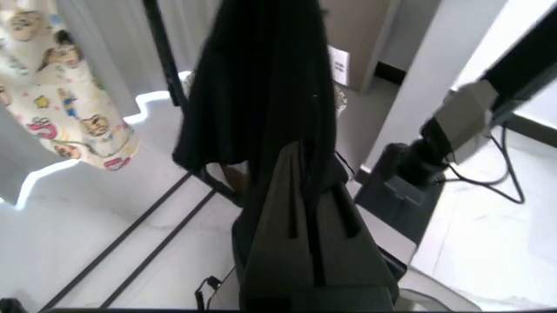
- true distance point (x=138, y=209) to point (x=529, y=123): 183.2 cm
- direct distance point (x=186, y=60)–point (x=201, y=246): 100.7 cm
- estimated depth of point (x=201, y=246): 101.0 cm
